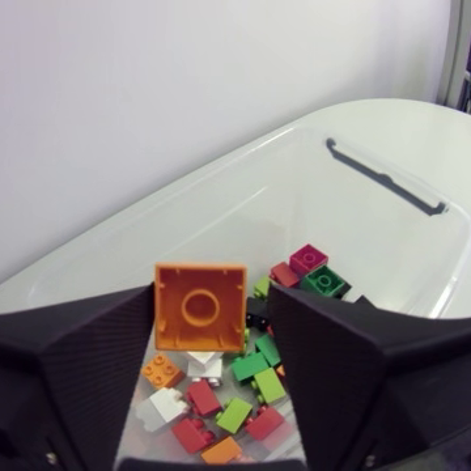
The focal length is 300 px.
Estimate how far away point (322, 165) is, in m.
0.261
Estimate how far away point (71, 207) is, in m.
0.433
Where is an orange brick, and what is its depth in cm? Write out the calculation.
Location: (199, 293)
Edge pixels: (154, 306), (244, 308)
Size in pixels = sqrt((244 - 154)^2 + (308 - 306)^2) = 90 px
Real size ≈ 3.1 cm
Depth = focal length * real size / size in pixels = 300 * 3.1 / 90 = 10.3 cm
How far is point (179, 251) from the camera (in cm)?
23.6
